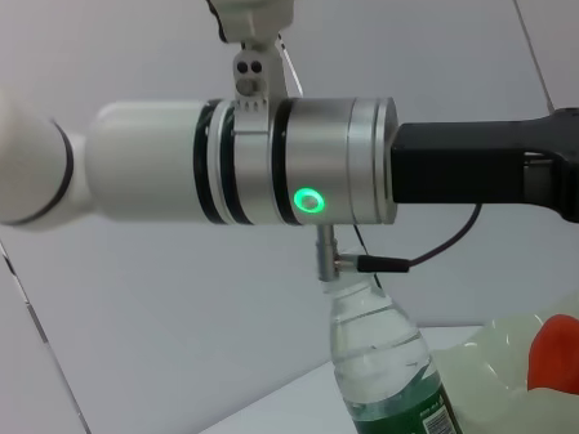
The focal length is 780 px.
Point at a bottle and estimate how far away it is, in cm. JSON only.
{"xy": [387, 376], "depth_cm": 44.1}
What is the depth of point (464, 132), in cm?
35.1
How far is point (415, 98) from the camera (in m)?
0.82
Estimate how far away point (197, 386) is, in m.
0.92
